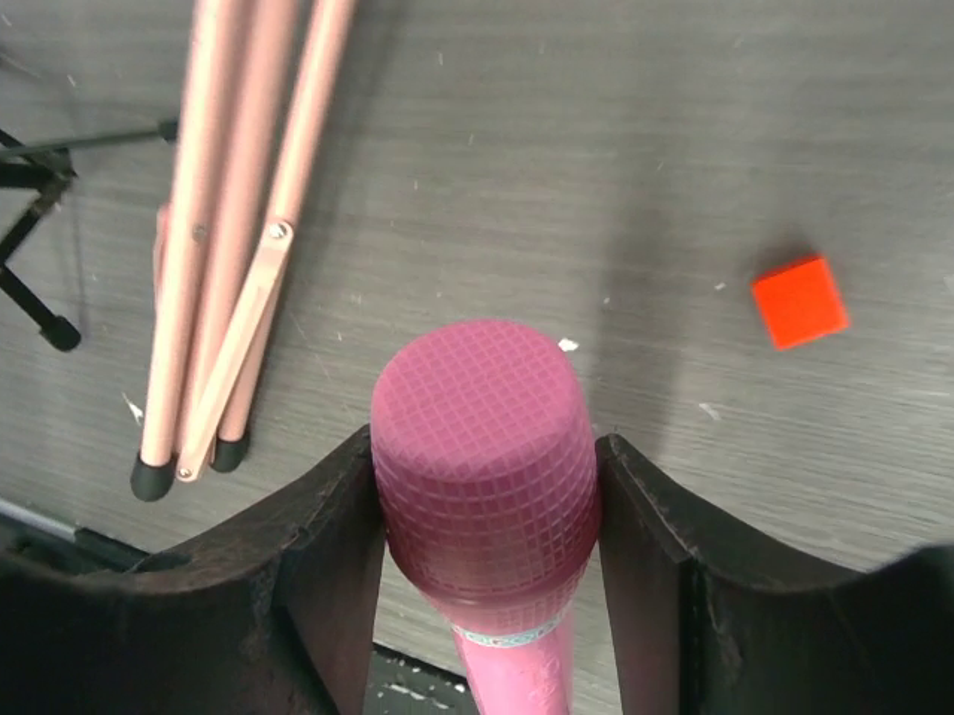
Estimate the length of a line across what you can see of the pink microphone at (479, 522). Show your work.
Actual size ≈ 4.0 cm
Edge pixels: (388, 535), (599, 506)
Size in the image = √((599 − 388)² + (535 − 506)²) = 213 px
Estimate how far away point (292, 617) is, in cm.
7.3
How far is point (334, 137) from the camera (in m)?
0.295
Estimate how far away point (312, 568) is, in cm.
8.1
